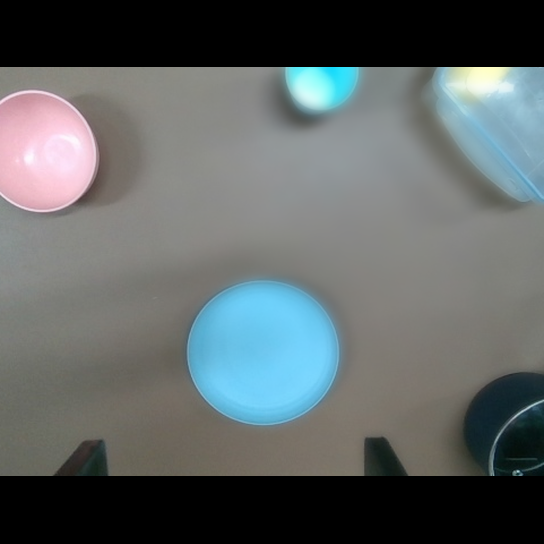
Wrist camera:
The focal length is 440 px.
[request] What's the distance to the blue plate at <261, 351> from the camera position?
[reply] Depth: 59.8 cm.
